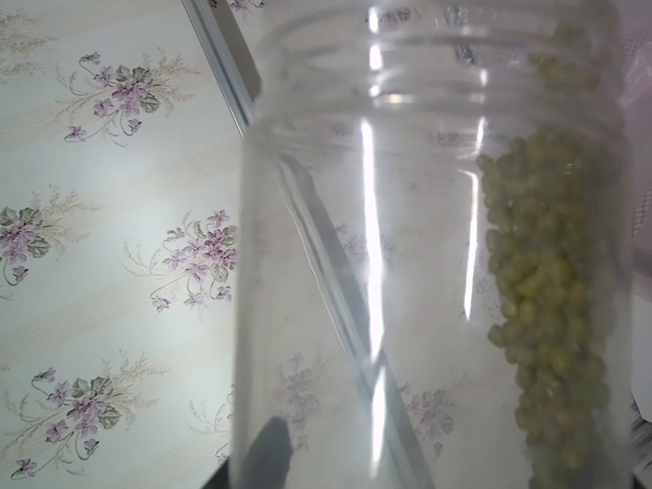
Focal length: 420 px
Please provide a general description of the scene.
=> A clear container lying close to the camera holds small, round, green items gathered along its right side. Behind it is a pale surface decorated with purple flowers, crossed by a narrow, light-coloured strip. Bright reflections run along the container.
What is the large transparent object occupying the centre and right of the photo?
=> A clear jar
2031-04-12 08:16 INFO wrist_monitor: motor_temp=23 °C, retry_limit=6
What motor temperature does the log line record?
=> 23 °C
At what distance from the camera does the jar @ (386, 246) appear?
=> 7.2 cm
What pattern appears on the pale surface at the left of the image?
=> It bears a printed pattern of purple flower sprigs with green leaves.
